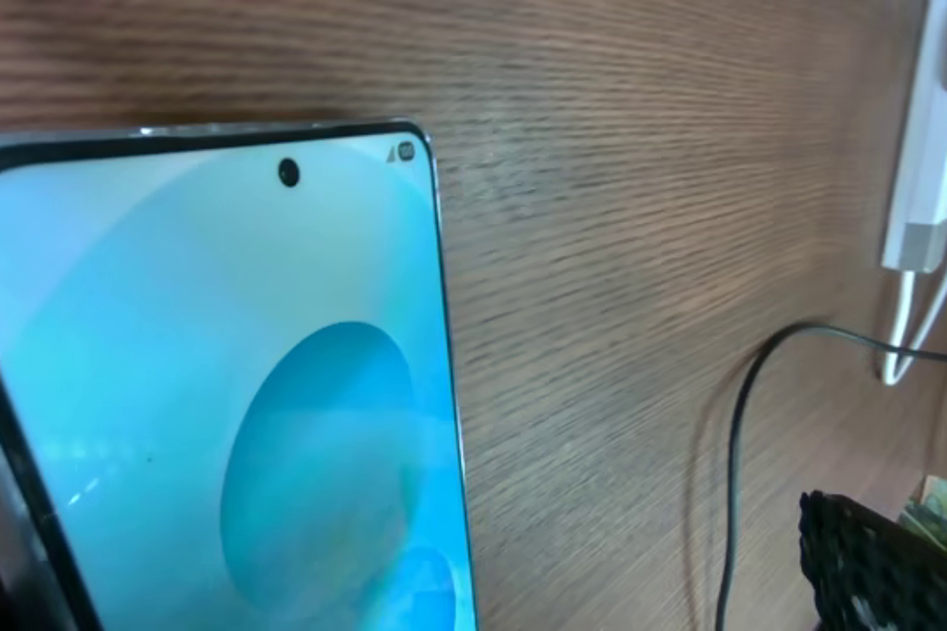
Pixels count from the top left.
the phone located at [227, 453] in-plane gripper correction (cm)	4.6 to the left, 1.8 up
